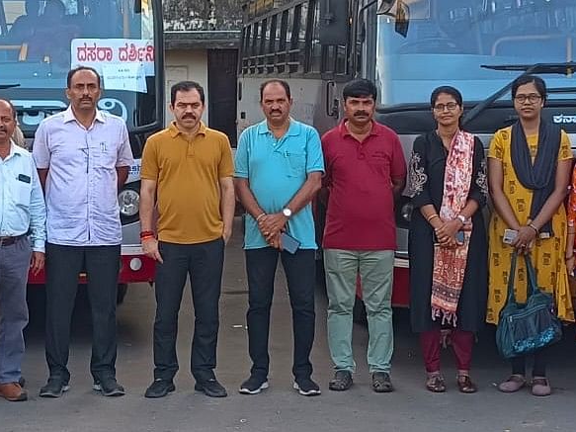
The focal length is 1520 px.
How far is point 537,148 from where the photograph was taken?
839cm

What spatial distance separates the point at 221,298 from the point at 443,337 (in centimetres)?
418

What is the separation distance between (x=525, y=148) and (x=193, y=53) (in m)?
18.1

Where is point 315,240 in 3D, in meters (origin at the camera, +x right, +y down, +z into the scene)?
(0.15, 0.14, 8.58)

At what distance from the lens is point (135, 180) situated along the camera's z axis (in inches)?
363

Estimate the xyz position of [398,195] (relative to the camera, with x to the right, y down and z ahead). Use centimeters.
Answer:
(62, -12, 862)

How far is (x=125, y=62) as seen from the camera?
9.41 m

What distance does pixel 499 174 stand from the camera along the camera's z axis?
27.6 feet

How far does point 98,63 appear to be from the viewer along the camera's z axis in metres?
9.32

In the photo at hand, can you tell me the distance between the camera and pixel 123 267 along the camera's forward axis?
30.9 ft

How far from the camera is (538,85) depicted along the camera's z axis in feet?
27.7

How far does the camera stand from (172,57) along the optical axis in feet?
86.2

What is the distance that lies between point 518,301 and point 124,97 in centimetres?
270

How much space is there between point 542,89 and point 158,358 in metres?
2.56

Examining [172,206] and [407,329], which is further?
[407,329]

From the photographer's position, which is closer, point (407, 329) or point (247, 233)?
point (247, 233)

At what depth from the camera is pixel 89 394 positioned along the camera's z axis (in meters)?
8.39

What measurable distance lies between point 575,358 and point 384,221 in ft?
6.51

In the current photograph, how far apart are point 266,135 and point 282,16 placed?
663cm

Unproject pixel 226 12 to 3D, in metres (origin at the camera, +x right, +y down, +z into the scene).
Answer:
(-1.04, -3.49, 25.98)
